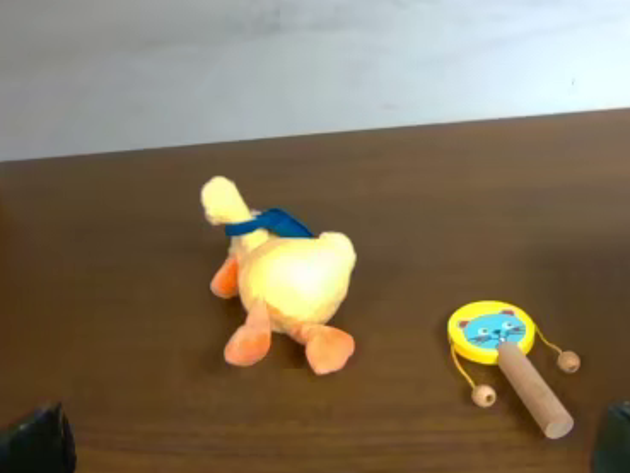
Work out whether the surface at <192, 57> or the surface at <427, 386> is the more distant one.
Options: the surface at <427, 386> | the surface at <192, 57>
the surface at <192, 57>
how about the duck at <284, 280>, is it farther than 7 inches from the camera
Options: No | Yes
Yes
Is the surface at <217, 115> at a shallower depth than the surface at <588, 120>?
Options: Yes | No
No
Distance, the surface at <427, 386> to the duck at <284, 280>?
Options: 7.5 inches | 2.2 inches | 4.1 inches | 1.2 inches
4.1 inches
